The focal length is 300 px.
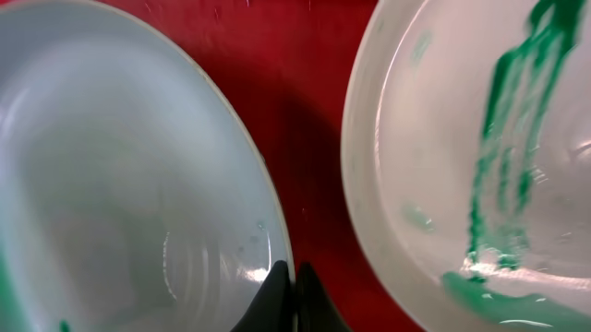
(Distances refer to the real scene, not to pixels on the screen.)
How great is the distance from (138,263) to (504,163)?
15.5 centimetres

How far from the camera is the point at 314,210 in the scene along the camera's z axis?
0.435 feet

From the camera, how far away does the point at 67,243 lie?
0.136m

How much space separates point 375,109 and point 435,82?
2.3 centimetres

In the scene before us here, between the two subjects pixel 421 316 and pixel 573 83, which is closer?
pixel 573 83

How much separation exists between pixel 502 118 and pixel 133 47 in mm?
138

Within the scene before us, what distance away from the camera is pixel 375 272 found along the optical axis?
0.395 ft

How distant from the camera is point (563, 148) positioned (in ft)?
0.353

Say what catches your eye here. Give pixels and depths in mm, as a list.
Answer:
- plate (110, 184): 129 mm

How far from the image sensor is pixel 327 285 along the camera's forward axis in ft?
0.446

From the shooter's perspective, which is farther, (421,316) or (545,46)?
(421,316)

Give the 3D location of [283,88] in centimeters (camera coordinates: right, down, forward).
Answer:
(-0.4, -3.3, 12.8)

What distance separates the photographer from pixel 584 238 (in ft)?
0.378

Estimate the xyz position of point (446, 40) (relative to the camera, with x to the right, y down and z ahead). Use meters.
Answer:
(0.053, -0.043, 0.102)

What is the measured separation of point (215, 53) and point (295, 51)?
3.5 cm

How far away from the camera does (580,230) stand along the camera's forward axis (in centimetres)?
11.5

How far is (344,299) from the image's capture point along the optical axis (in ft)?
0.445
